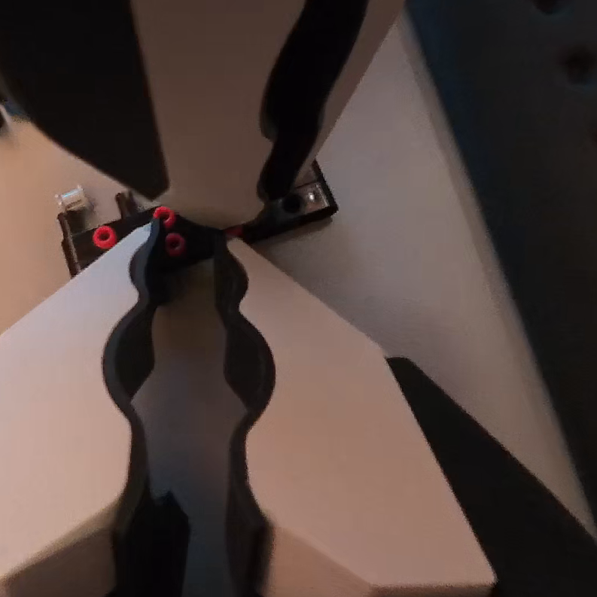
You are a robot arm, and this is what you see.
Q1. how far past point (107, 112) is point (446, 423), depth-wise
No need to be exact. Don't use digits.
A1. Three centimetres

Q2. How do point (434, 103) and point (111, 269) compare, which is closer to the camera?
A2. Point (111, 269)

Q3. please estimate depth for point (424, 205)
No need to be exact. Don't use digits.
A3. Seventeen centimetres

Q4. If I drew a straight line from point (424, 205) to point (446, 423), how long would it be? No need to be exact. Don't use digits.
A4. Ten centimetres

